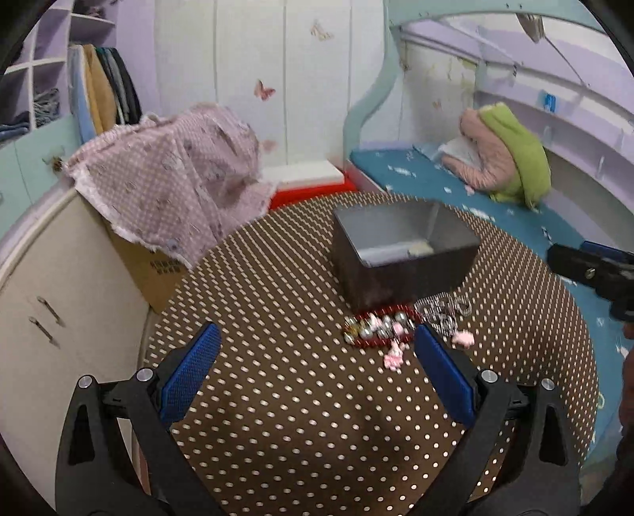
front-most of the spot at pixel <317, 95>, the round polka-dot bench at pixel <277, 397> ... The round polka-dot bench at pixel <277, 397>
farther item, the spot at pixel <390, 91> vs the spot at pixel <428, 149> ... The spot at pixel <428, 149>
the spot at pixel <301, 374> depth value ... 0.6 feet
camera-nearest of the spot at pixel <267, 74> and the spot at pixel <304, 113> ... The spot at pixel <267, 74>
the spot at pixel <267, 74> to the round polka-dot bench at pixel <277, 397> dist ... 4.9 feet
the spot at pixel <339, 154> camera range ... 5.0 feet
